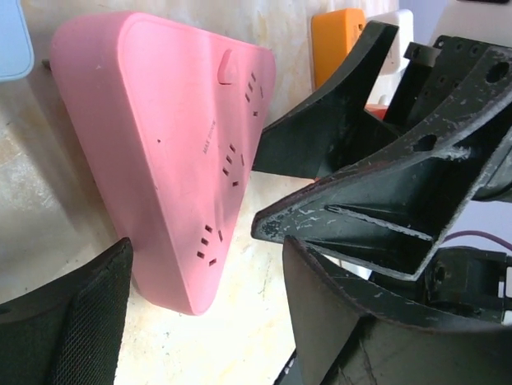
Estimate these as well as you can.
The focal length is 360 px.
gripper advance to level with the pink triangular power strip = 3 centimetres
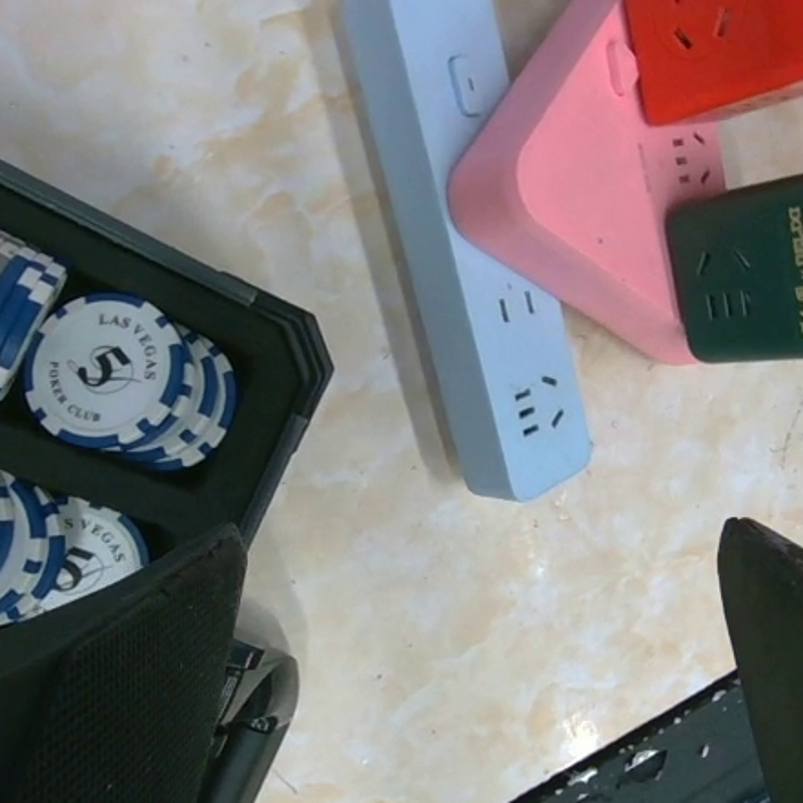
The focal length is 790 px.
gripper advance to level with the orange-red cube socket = 16 centimetres
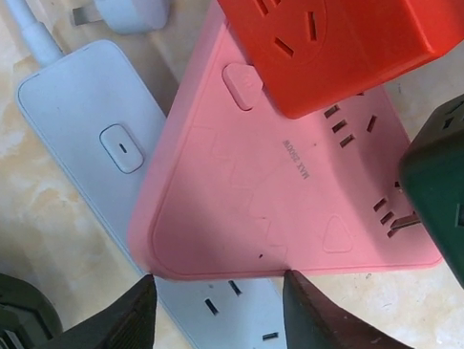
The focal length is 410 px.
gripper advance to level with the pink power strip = 2 centimetres
